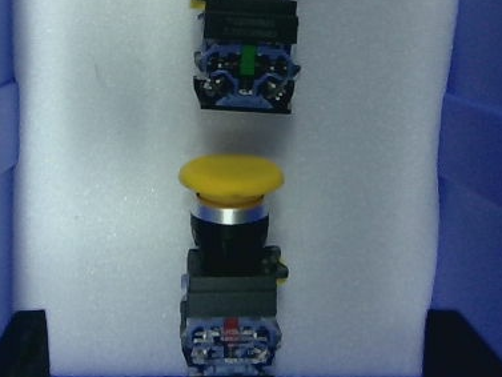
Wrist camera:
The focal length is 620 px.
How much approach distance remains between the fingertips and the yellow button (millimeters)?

In the gripper's forward direction, the gap from the tips to the yellow button measures 63 millimetres.

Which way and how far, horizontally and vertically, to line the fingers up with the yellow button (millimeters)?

To aim the arm at the yellow button, jog it 1 millimetre left and 23 millimetres up.

